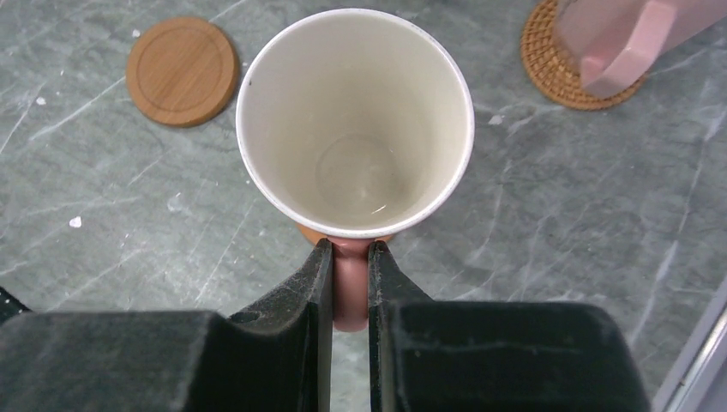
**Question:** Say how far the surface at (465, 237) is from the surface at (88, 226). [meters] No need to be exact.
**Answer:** The distance separating the surface at (465, 237) and the surface at (88, 226) is roughly 0.29 meters.

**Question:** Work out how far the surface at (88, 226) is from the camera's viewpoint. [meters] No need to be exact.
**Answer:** The depth of the surface at (88, 226) is 0.29 meters.

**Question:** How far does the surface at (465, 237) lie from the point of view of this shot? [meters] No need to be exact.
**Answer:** From the viewpoint of this photo, the surface at (465, 237) is 0.27 meters away.

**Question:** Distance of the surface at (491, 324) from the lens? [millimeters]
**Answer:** The surface at (491, 324) sits 33 millimeters from the camera.

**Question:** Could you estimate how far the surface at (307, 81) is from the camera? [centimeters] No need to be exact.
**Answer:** Measured from the camera, the surface at (307, 81) is 15 centimeters away.

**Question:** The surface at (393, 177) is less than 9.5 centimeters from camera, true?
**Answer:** nope

